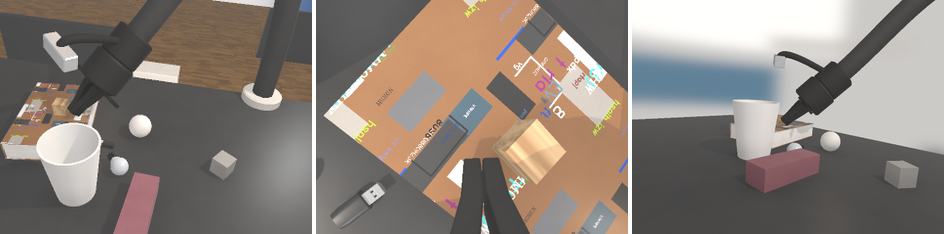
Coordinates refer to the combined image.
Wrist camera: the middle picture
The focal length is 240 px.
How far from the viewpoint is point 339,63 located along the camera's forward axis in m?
0.159

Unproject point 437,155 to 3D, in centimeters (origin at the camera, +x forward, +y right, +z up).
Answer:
(13.5, -1.9, -2.2)

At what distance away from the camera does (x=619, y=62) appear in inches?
8.17

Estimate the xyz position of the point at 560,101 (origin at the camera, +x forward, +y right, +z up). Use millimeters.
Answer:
(153, 54, 10)

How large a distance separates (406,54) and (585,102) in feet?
0.371

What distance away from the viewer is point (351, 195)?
0.157m

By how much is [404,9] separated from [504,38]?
0.247 ft

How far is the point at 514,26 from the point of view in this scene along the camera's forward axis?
0.148 meters

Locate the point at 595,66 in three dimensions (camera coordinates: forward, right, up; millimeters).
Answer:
(160, 79, 33)

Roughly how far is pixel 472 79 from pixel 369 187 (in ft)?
0.324

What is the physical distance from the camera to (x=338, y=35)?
6.26 inches

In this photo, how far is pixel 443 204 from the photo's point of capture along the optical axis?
13.5cm

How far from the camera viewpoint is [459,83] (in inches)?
5.49

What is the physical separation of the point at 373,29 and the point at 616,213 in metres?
0.200

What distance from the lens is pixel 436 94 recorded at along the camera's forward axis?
0.447 ft

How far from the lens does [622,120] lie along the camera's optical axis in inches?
6.42

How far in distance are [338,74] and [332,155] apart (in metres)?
0.054

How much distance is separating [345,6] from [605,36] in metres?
0.199
